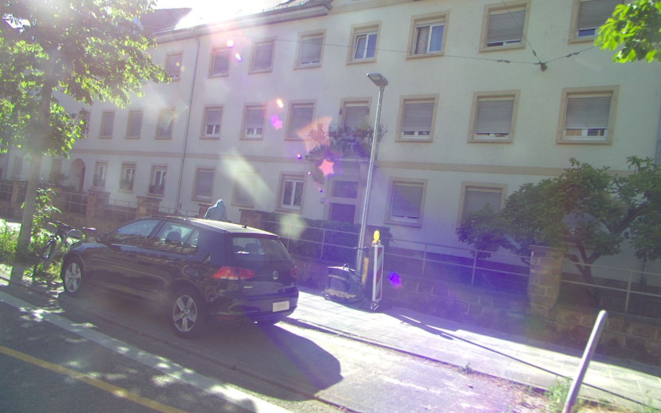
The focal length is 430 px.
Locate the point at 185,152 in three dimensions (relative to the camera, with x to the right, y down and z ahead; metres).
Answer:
(-7.39, -2.64, 22.44)

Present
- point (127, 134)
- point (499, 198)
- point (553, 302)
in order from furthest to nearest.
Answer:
point (127, 134) → point (499, 198) → point (553, 302)

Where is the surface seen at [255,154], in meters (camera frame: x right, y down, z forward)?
(-3.41, -2.25, 19.88)

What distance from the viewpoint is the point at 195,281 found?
17.3ft

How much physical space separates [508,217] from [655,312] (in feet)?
16.1

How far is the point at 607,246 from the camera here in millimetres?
8740

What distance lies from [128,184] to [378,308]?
813 inches

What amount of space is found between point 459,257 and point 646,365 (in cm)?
791

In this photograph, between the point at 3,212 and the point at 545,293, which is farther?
the point at 3,212

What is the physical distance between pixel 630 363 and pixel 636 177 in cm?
513

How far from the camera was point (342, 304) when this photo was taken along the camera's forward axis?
8.68m

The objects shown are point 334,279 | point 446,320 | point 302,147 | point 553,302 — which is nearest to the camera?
point 553,302

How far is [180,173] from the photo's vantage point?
883 inches

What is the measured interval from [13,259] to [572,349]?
10639 mm

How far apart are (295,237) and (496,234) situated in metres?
5.05

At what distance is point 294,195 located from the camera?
1868cm

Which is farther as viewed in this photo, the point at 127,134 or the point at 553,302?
the point at 127,134

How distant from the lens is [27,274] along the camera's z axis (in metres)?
8.00

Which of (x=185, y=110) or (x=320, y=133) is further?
(x=185, y=110)

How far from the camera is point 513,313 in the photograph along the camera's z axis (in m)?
7.74

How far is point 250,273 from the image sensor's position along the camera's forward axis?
17.8 feet

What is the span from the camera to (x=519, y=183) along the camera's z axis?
44.8 ft

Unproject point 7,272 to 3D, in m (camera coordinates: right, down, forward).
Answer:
(-6.00, 1.19, 8.13)
